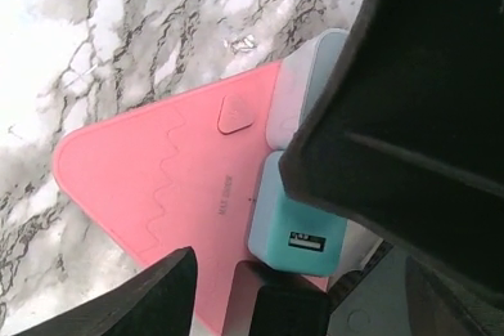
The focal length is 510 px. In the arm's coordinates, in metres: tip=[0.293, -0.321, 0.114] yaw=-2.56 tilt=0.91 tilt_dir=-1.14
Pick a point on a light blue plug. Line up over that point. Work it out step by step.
Light blue plug: pixel (297, 237)
Where the gripper would land: (293, 256)
Error right in the picture ~ 0.002 m
Error up in the picture ~ 0.006 m
Picture right, in the arm's axes = (cos(yaw), sin(yaw)) = (cos(-2.56), sin(-2.56)) = (-0.836, -0.549)
Picture up, in the arm's axes = (-sin(yaw), cos(yaw)) = (0.549, -0.836)
Move = error right * picture right + error up * picture up = 0.002 * (-0.836, -0.549) + 0.006 * (0.549, -0.836) = (0.002, -0.006) m
Target = tip + move = (0.293, -0.321) + (0.002, -0.006) = (0.295, -0.327) m
Length of the move = sqrt(0.002**2 + (-0.006)**2) = 0.006 m
Lined up already (within 0.02 m)? 0.006 < 0.02, so yes
